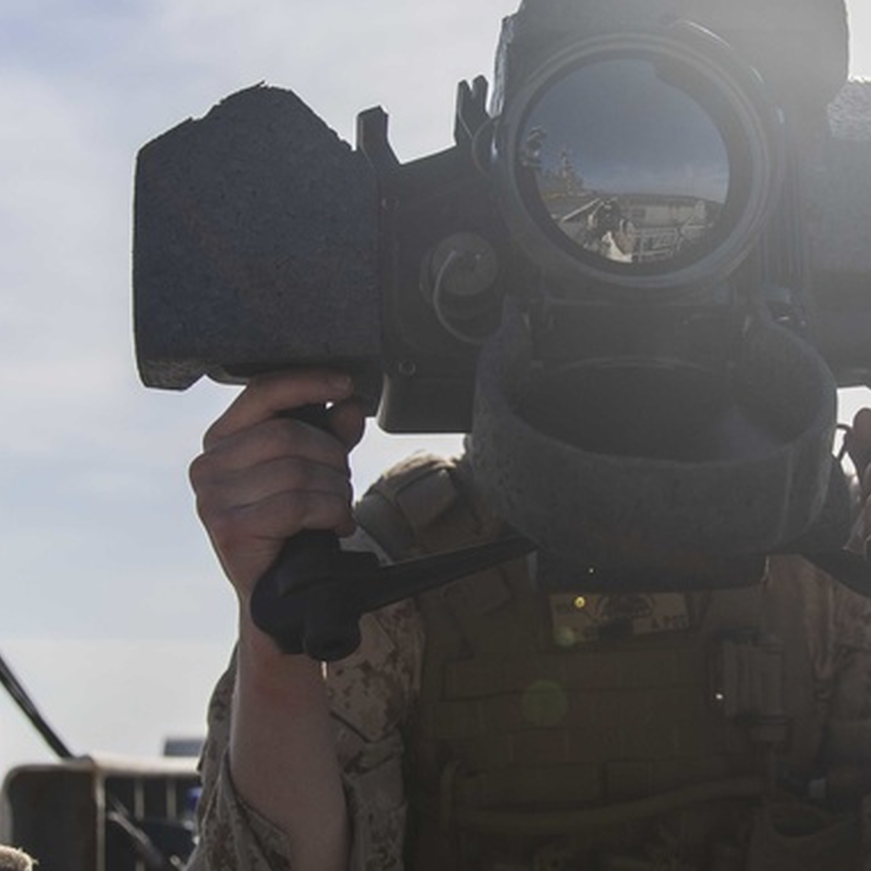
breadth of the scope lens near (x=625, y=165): 0.12 m
